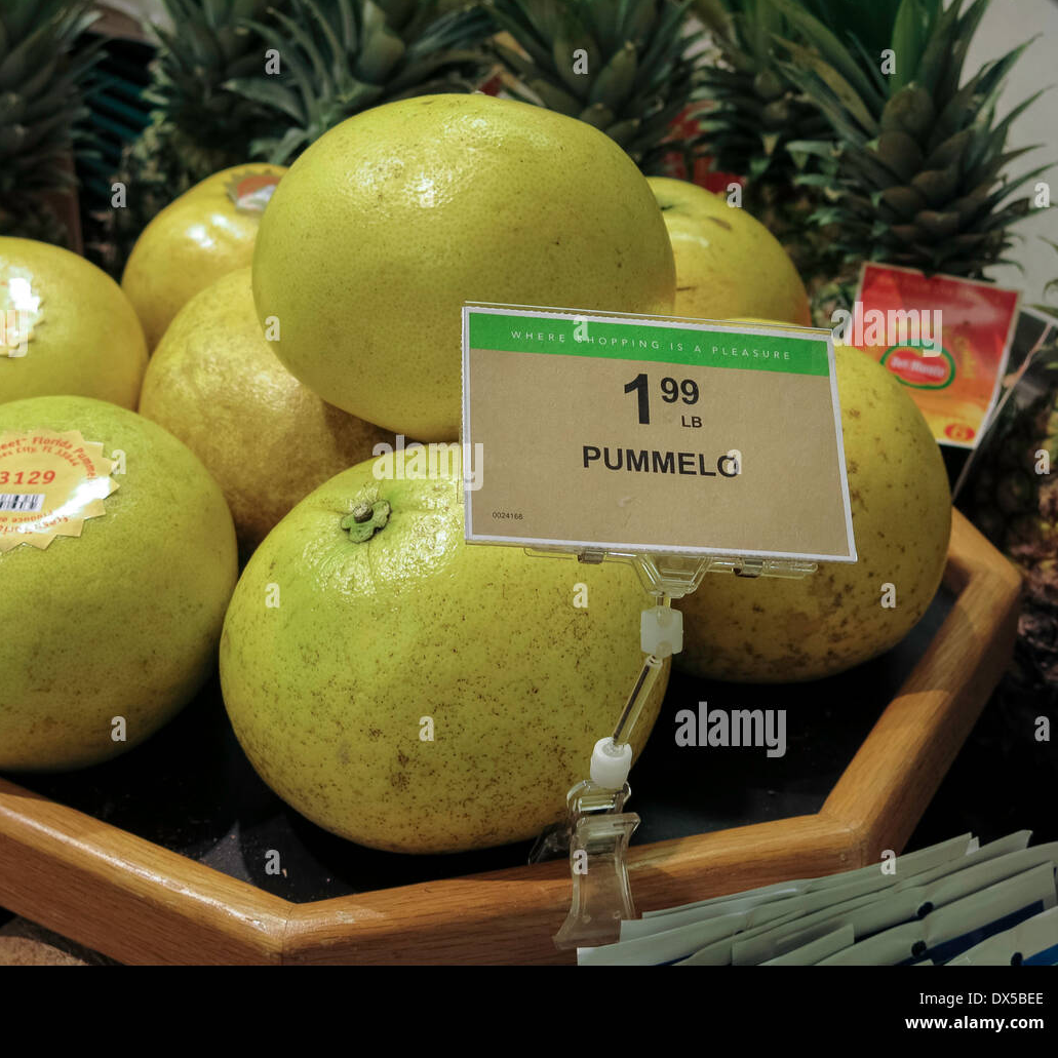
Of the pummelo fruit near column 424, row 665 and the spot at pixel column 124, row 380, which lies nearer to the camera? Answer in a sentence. Of the spot at pixel column 124, row 380 and the pummelo fruit near column 424, row 665, the one nearer the lens is the pummelo fruit near column 424, row 665.
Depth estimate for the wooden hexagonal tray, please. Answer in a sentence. Seen from the camera, the wooden hexagonal tray lies at a depth of 621 millimeters.
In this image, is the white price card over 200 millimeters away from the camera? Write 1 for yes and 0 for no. 1
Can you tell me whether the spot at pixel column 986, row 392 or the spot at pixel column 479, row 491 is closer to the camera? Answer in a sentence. Depth-wise, of the spot at pixel column 986, row 392 and the spot at pixel column 479, row 491, the nearer is the spot at pixel column 479, row 491.
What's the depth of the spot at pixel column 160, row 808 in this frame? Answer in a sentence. The distance between the lens and the spot at pixel column 160, row 808 is 689 millimeters.
